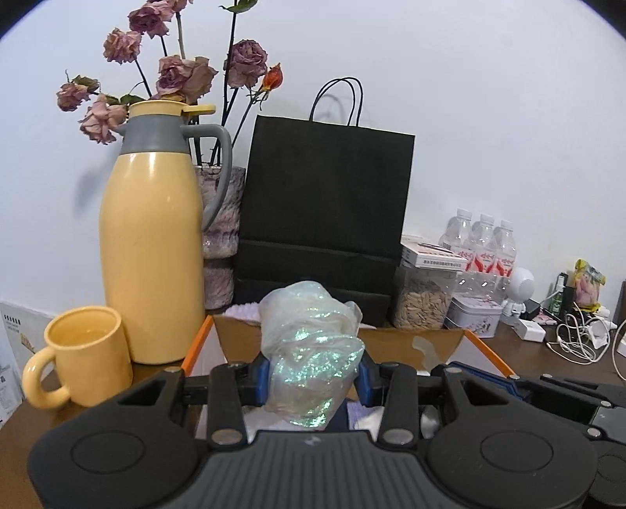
Q1. Is the tin located at (475, 317) further away from the camera than the open cardboard box located at (391, 340)?
A1. yes

Q2. Is the yellow thermos located at (152, 254) further away from the camera than the surface at (394, 432)?
A2. yes

Q3. Is the black paper bag located at (324, 219) further away from the camera than the surface at (192, 310)?
A3. yes

Q4. Is the seed jar located at (422, 301) further away from the camera than the crumpled iridescent plastic wrapper located at (309, 352)?
A4. yes

